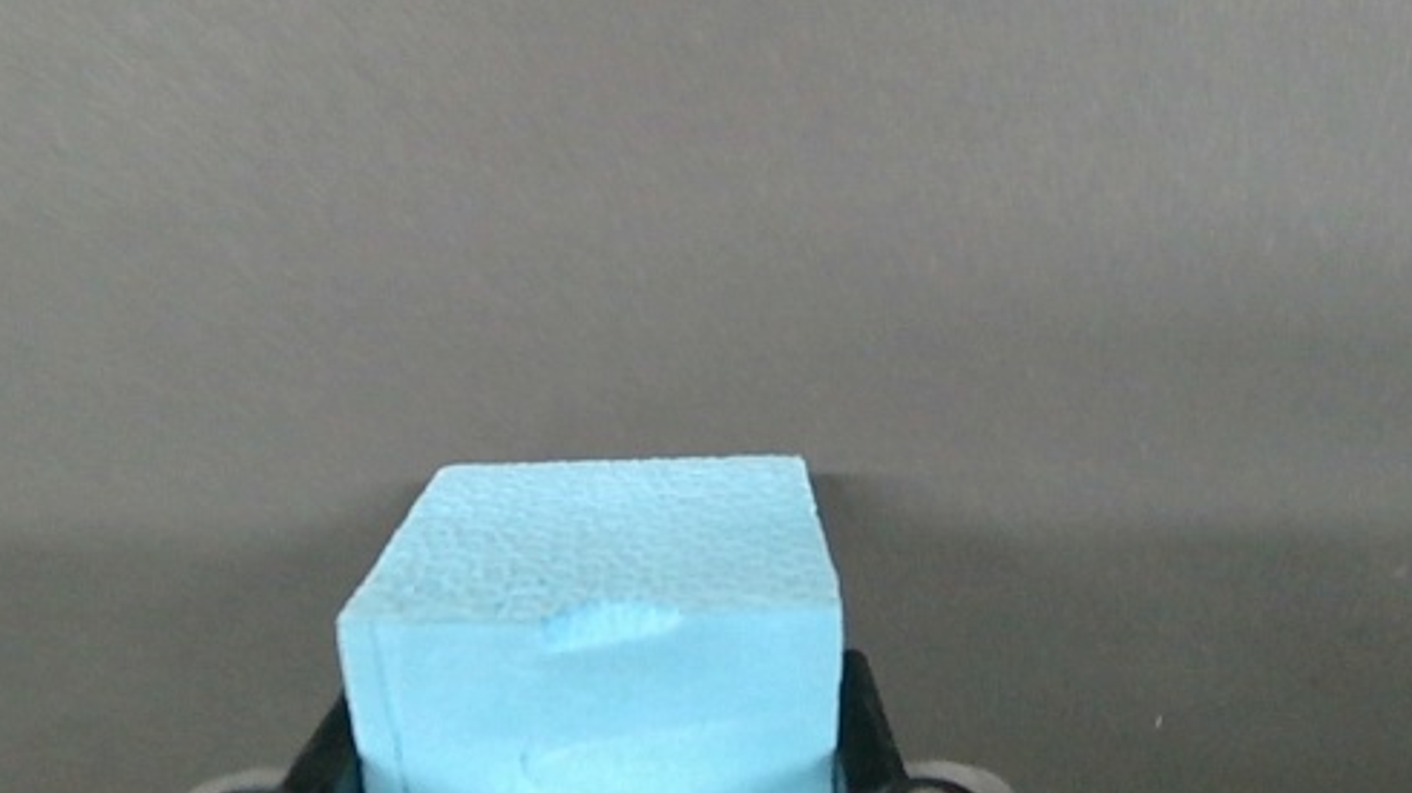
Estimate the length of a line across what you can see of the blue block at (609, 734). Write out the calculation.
Physical span ≈ 5.6 cm
Opposite edges: (358, 734), (835, 734)
Span in the image = 835 − 358 = 477 px
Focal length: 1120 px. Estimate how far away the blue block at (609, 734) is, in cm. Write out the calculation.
Distance from the camera = focal length × physical span ÷ span in the image = 1120 × 5.6 ÷ 477 = 13.1 cm
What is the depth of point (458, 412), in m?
0.201
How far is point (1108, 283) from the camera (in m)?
0.200
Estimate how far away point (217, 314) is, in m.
0.200
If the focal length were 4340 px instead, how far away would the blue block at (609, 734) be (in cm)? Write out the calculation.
Distance from the camera = focal length × physical span ÷ span in the image = 4340 × 5.6 ÷ 477 = 51.0 cm
